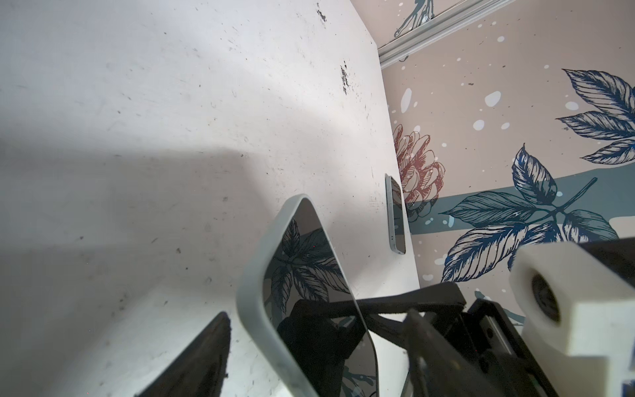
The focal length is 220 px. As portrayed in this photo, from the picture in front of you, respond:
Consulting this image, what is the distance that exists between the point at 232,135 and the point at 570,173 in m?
0.657

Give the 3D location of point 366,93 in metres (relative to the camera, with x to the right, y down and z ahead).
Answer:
(0.105, -0.198, 0.471)

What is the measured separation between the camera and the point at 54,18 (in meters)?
0.097

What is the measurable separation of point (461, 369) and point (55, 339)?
0.139m

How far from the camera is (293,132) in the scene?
23.0 cm

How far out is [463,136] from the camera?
570 mm

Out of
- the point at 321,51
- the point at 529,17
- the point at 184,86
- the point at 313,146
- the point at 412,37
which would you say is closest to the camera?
the point at 184,86

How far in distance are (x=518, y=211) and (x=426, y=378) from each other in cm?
60.2

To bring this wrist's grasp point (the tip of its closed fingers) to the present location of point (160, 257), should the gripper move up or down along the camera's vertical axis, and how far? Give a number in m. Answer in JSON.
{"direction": "up", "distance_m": 0.020}

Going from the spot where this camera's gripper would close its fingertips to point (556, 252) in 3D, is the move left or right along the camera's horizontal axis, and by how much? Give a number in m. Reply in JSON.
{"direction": "right", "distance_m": 0.102}

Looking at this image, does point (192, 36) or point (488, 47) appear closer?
point (192, 36)

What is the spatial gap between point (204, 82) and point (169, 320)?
13.7 cm

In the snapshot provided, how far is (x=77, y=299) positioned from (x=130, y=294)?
1.7 centimetres

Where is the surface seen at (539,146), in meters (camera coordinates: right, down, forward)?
(0.488, -0.095, 0.487)

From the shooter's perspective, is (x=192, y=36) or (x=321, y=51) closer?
(x=192, y=36)

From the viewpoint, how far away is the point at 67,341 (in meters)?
0.085

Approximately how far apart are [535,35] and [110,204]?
2.556ft

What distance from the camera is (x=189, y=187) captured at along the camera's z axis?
13.3 centimetres

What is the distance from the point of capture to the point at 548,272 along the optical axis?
9.4cm

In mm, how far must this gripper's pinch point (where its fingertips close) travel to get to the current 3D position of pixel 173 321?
76

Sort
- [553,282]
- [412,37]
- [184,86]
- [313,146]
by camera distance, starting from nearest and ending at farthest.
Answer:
[553,282]
[184,86]
[313,146]
[412,37]

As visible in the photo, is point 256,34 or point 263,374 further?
point 256,34

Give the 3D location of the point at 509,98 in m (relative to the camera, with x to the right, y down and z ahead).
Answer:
(0.450, -0.206, 0.518)

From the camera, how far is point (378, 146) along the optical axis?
0.480 metres

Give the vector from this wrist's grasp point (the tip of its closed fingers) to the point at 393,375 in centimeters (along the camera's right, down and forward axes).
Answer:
(11.5, 20.3, 23.8)

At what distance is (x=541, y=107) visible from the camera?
487 mm

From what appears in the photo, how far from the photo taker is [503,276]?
52.3 centimetres
